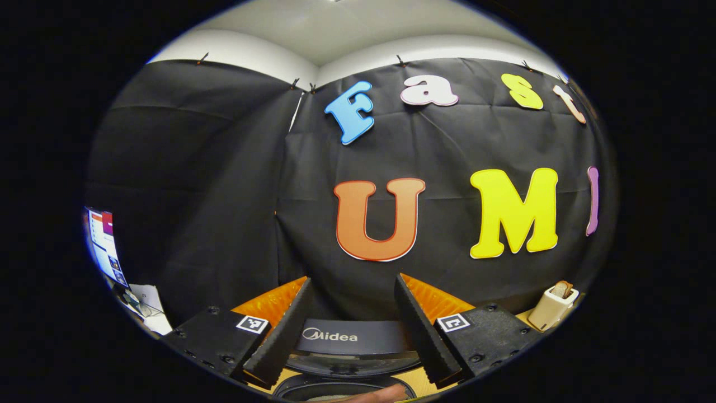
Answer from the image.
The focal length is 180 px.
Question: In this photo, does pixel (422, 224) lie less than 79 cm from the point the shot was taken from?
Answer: yes

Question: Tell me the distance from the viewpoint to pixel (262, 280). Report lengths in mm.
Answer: Looks like 604 mm.

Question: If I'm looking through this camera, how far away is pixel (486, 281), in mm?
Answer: Roughly 355 mm.

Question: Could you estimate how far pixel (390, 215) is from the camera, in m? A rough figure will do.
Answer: I'd estimate 0.52 m.

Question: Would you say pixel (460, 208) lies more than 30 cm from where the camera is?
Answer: yes

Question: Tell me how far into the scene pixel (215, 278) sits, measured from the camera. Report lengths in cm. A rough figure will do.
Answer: 47 cm from the camera.

